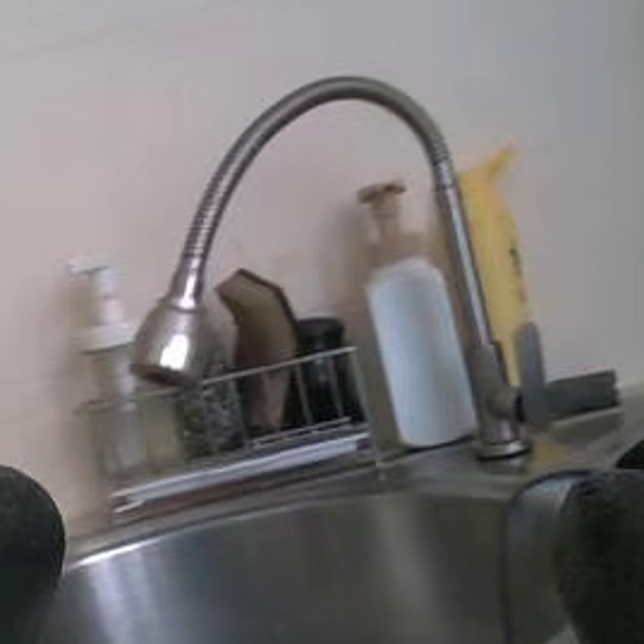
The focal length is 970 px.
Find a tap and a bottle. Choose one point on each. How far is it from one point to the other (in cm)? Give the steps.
Tap: pixel (171, 353), depth ≈ 48.2 cm
Bottle: pixel (410, 300), depth ≈ 67.0 cm
Offset in the image plane ≈ 15.7 cm
Depth offset = 67.0 - 48.2 = 18.8 cm
Straight-line distance = √(offset in the image plane² + depth offset²) = √(15.7² + 18.8²) = 24.5 cm
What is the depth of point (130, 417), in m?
0.694
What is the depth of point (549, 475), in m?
0.537
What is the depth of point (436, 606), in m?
0.587
